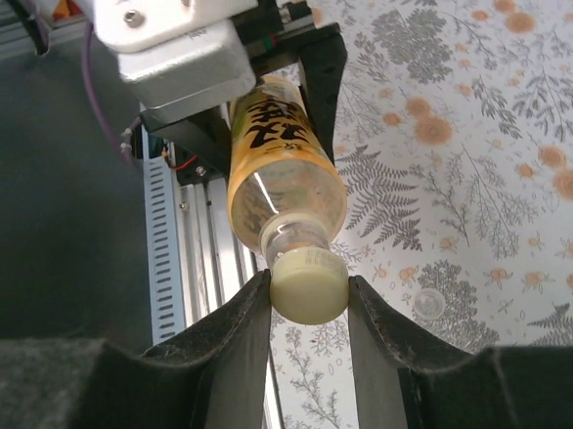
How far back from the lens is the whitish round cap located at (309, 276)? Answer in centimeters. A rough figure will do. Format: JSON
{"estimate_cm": 14}
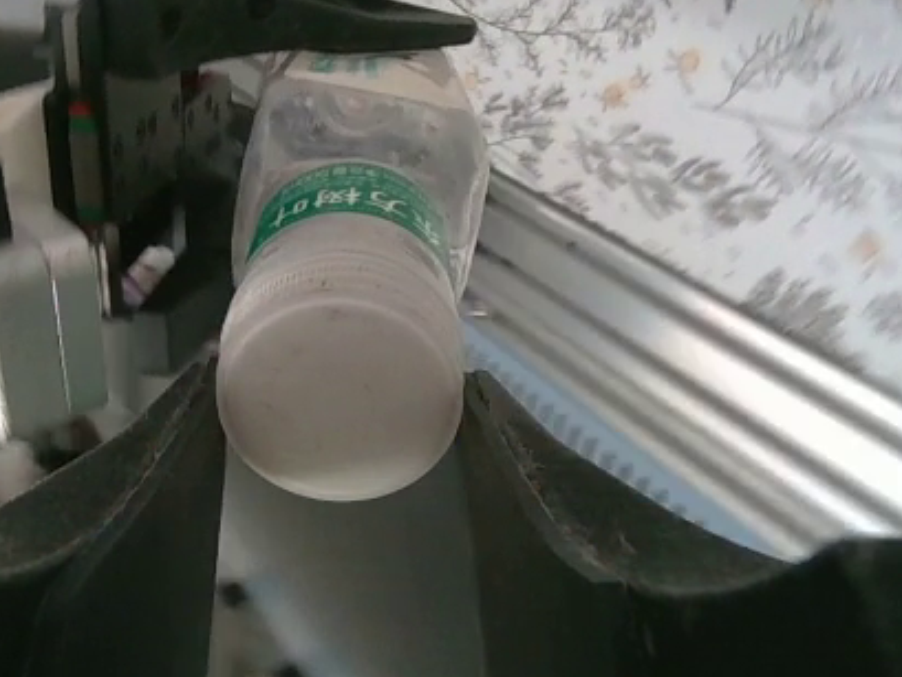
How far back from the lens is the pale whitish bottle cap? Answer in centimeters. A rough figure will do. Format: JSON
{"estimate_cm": 13}
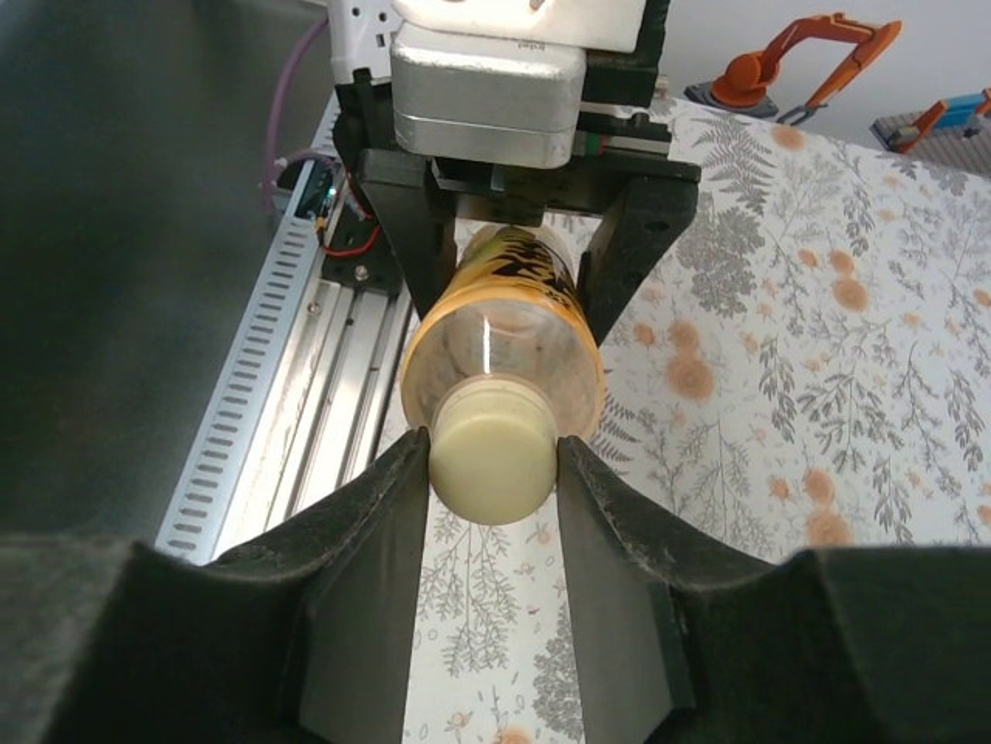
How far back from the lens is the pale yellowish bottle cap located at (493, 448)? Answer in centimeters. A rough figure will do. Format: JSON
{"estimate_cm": 14}
